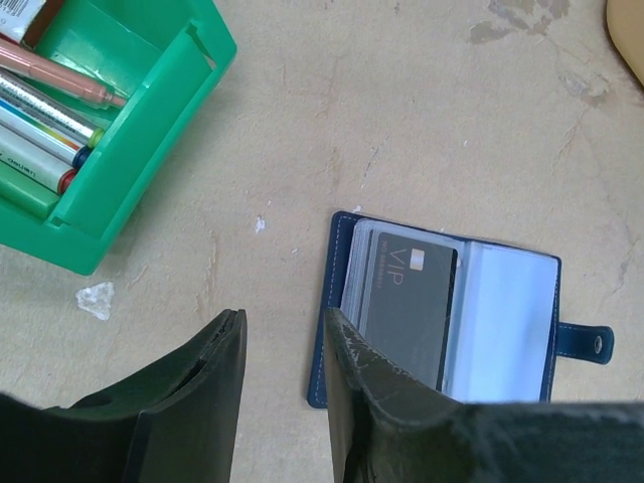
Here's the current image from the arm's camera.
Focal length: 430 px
Operator: To bring the credit card at (408, 297) and the gripper together by moving only the credit card at (408, 297), which way should it go in the camera view: right or left?
Robot: left
Operator: If the frame stays fixed, which way must the picture move to put the green bin at (138, 30) in the centre, right or left?
Robot: right
Operator: After turning this image 90 degrees to the left, is the green bin at (138, 30) in the top or bottom half?
Robot: bottom
Operator: From the wrist camera's view, which side of the credit card at (408, 297) faces toward the gripper: left or right?
Robot: left
